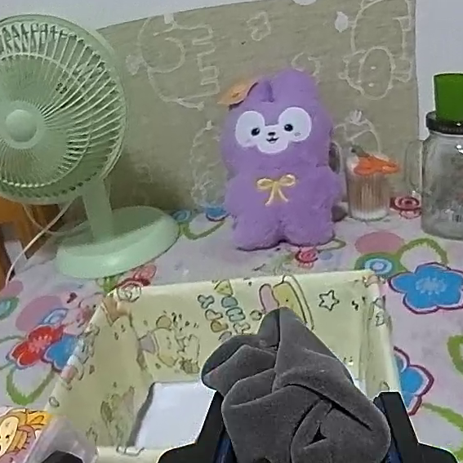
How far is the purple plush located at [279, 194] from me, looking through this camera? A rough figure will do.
0.56 m

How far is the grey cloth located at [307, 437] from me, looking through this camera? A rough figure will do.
0.10 m

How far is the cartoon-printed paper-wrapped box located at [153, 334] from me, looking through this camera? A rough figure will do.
0.36 m

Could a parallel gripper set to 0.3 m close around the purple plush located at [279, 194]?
yes

